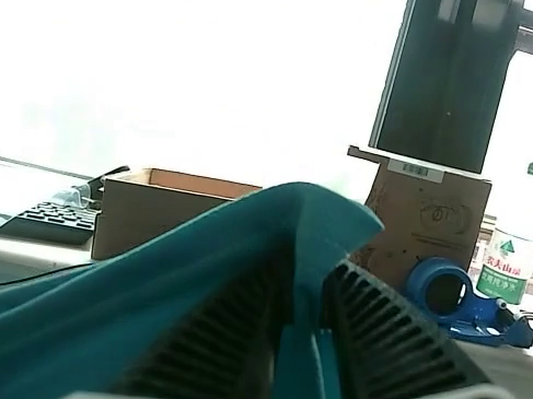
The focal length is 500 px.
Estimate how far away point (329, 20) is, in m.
0.900
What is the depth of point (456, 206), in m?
0.671
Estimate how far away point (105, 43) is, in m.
0.912
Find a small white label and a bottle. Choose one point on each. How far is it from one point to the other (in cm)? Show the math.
Small white label: at (402, 167), depth ≈ 65.8 cm
Bottle: at (511, 255), depth ≈ 70.7 cm
Gap in the image plane ≈ 20.3 cm
Depth gap = 70.7 - 65.8 = 4.9 cm
Straight-line distance = √(gap in the image plane² + depth gap²) = √(20.3² + 4.9²) = 20.9 cm
